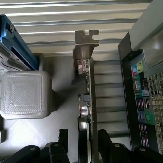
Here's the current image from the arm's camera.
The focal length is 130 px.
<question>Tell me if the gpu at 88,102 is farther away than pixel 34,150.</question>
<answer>Yes</answer>
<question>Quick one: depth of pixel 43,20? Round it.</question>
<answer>10 inches</answer>
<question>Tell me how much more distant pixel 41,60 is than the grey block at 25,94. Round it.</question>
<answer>4 inches</answer>
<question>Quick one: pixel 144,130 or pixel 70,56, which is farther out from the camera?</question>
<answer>Pixel 70,56</answer>
